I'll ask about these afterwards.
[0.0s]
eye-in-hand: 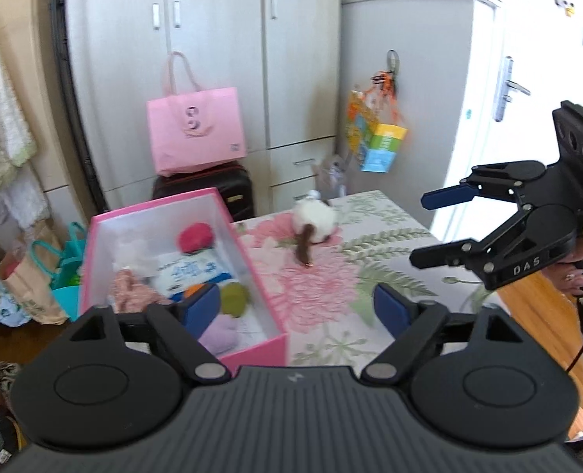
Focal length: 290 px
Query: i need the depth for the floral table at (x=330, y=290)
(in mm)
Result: 430
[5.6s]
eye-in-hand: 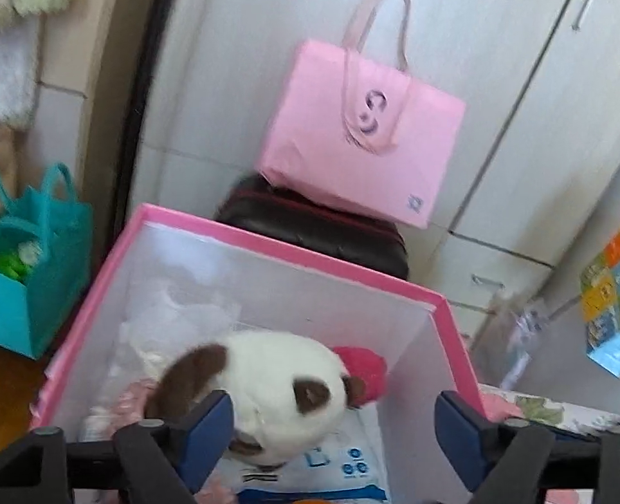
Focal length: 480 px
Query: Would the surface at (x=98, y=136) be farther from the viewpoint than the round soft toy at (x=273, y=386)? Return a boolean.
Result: true
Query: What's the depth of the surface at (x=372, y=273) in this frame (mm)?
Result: 302
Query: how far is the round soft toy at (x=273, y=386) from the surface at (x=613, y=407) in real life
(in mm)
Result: 903
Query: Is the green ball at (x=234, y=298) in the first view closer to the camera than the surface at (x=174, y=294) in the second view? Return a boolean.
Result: false
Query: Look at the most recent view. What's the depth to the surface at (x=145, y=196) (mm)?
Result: 985
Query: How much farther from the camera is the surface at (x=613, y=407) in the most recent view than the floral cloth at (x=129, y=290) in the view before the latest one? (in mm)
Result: 495
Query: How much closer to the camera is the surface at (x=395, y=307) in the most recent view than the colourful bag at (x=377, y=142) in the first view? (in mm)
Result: 575
